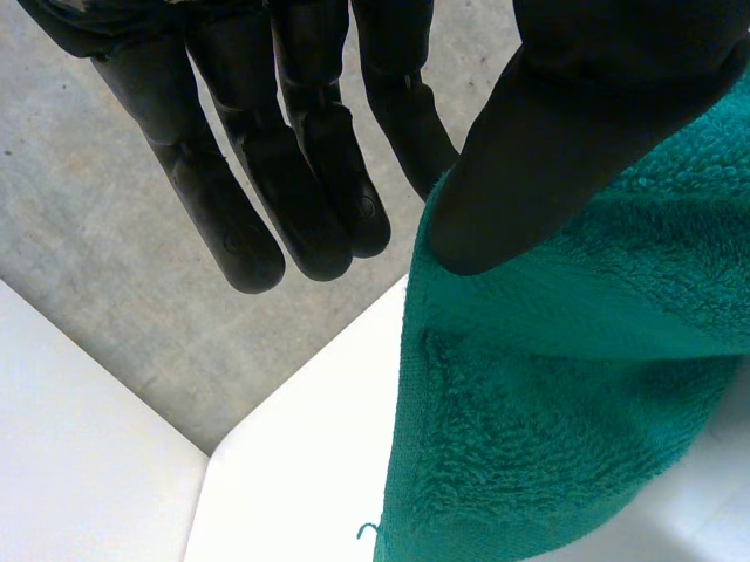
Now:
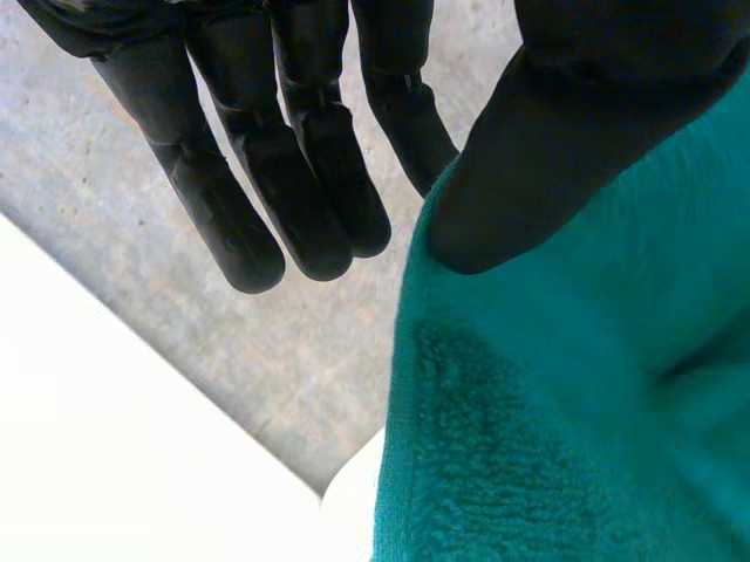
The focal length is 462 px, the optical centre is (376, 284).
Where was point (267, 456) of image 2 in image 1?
[151, 414]
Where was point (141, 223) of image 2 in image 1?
[8, 153]
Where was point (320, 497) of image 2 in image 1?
[207, 458]
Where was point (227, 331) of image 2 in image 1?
[110, 281]
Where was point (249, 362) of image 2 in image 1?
[133, 314]
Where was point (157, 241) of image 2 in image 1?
[27, 176]
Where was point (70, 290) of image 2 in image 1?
out of view
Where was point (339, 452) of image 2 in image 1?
[230, 412]
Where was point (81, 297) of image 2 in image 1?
out of view
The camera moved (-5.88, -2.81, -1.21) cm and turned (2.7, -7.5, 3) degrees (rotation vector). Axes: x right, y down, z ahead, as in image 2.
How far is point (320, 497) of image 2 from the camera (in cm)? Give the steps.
Match in image 1: (207, 458)
Lens distortion: small
With the camera's turn undone = (207, 458) rotated by (-2.7, 7.5, -3) degrees = (280, 483)
Disparity in x = 280 − 320 = -40 px
Pixels from centre = 280 − 376 = -96 px
Depth = (focal length × move right − pixels from centre × move ahead) ÷ disparity = (462 × (-5.88) − (-96) × (-1.21)) ÷ (-40) = (-2716.56 − 116.16) ÷ (-40) = -2832.72 ÷ (-40) = 70.8 cm
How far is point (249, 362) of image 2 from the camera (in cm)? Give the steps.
Match in image 1: (133, 314)
Lens distortion: small
With the camera's turn undone = (133, 314) rotated by (-2.7, 7.5, -3) degrees = (207, 344)
Disparity in x = 207 − 249 = -42 px
Pixels from centre = 207 − 376 = -169 px
Depth = (focal length × move right − pixels from centre × move ahead) ÷ disparity = (462 × (-5.88) − (-169) × (-1.21)) ÷ (-42) = (-2716.56 − 204.49) ÷ (-42) = -2921.05 ÷ (-42) = 69.5 cm
